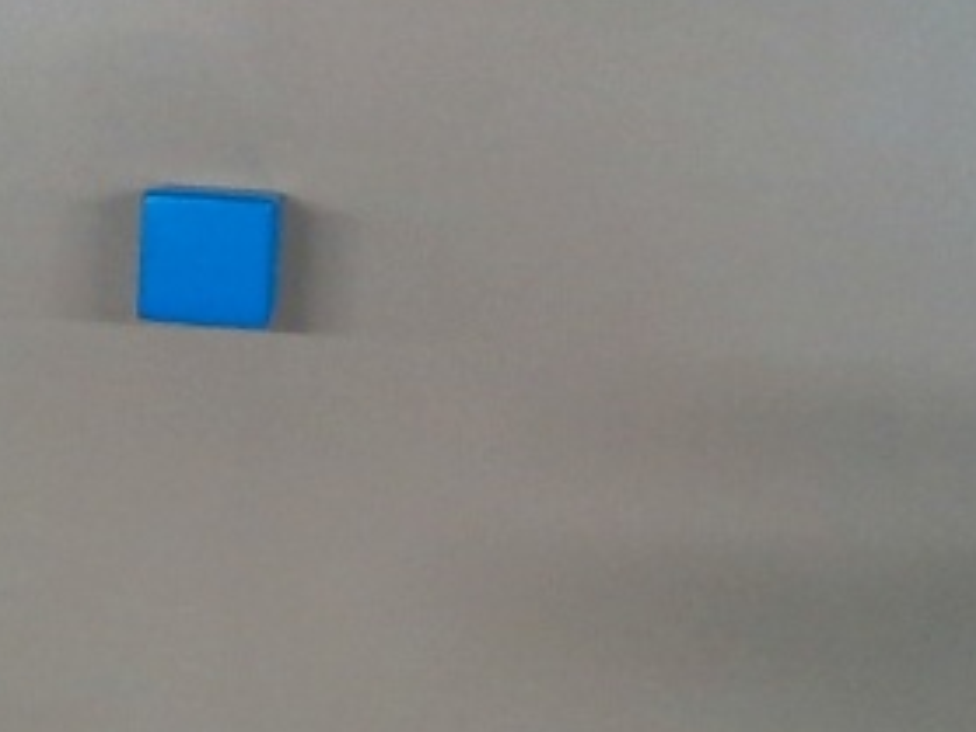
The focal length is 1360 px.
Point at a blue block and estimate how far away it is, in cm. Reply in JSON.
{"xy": [211, 260], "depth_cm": 51.8}
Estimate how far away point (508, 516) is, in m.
0.579
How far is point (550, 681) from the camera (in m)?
0.590
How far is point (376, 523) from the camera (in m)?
0.581
